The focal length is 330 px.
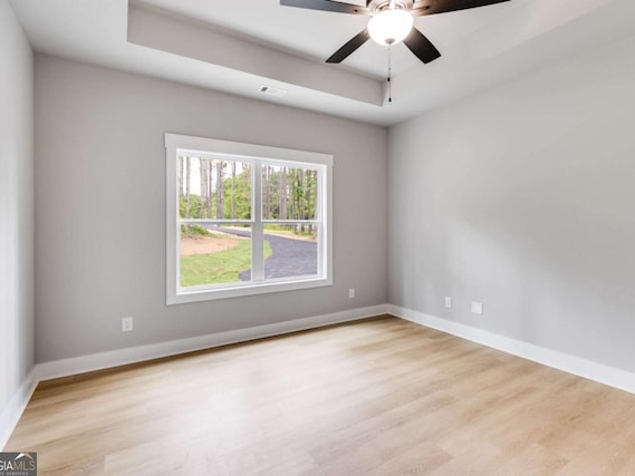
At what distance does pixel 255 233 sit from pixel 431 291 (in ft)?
7.56

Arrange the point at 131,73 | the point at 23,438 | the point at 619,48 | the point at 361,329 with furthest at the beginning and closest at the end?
the point at 361,329, the point at 131,73, the point at 619,48, the point at 23,438

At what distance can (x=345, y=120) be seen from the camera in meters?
4.39

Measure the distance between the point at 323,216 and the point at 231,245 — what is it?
1.25m

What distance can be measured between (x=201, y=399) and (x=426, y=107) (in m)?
3.84

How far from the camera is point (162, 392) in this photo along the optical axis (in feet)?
8.37

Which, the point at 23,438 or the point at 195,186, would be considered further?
the point at 195,186

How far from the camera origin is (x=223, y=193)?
3.70 m

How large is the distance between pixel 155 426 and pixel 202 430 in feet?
1.04

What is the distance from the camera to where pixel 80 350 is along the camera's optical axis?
9.59ft

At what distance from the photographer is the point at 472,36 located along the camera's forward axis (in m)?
2.89

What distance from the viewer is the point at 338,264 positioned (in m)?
4.40

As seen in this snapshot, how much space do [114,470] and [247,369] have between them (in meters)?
1.30

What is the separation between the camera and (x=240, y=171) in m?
3.80

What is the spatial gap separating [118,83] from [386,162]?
3.31 meters

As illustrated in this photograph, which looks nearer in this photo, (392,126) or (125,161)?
(125,161)

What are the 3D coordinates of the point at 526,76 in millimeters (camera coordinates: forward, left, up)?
(3133, -1997, 1547)

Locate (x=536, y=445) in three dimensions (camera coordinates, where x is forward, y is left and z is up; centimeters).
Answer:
(191, -128, -121)

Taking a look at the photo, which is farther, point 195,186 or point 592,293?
point 195,186

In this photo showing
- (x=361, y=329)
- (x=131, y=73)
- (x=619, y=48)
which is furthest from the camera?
(x=361, y=329)

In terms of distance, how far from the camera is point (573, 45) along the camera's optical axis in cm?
262

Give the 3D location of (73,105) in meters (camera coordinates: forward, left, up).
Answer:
(2.87, 2.09, 1.14)

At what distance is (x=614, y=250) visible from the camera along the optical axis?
2.61 metres
